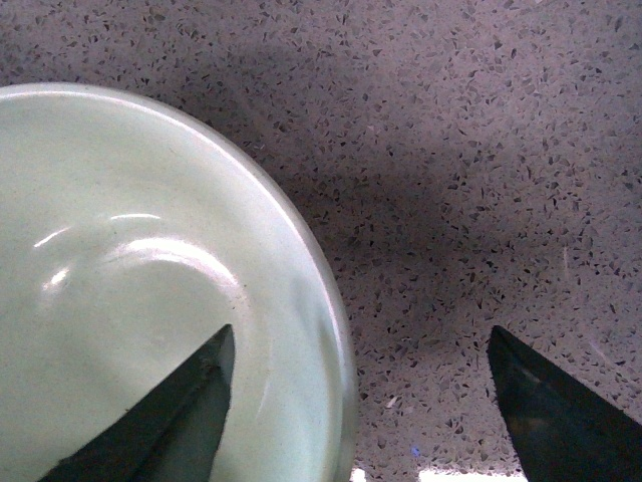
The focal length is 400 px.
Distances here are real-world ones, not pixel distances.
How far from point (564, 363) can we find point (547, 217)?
48mm

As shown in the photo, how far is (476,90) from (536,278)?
0.213ft

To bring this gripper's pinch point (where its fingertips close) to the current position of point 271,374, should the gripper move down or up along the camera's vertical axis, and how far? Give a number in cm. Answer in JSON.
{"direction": "down", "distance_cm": 1.9}

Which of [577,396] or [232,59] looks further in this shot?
[232,59]

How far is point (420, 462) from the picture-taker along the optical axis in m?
0.131

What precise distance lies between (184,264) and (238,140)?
4.6 cm

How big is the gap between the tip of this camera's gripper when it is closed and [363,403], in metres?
0.045

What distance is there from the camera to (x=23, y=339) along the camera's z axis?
131 millimetres

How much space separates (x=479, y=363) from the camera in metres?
0.130

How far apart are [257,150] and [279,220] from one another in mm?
62

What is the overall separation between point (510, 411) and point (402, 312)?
48 mm

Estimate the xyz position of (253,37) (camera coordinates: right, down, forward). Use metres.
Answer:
(-0.024, -0.072, 0.138)

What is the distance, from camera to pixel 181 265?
5.34 inches

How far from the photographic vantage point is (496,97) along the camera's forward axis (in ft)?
0.432

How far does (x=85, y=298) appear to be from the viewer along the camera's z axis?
137 millimetres

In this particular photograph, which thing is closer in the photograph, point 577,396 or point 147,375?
point 577,396

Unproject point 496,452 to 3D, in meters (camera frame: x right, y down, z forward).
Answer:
(0.057, 0.067, 0.129)

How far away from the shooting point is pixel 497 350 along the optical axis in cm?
9.7

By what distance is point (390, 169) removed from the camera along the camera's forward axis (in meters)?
0.134

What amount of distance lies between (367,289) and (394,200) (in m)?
0.031

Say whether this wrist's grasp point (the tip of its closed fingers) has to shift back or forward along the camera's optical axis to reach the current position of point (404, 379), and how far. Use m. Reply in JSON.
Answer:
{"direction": "forward", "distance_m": 0.032}

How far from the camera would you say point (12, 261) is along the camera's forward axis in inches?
4.80

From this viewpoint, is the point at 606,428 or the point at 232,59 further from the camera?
the point at 232,59

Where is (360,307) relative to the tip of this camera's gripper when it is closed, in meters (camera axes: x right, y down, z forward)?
(0.005, -0.002, 0.033)

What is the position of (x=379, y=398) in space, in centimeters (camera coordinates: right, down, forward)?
(1.9, 5.1, 13.2)
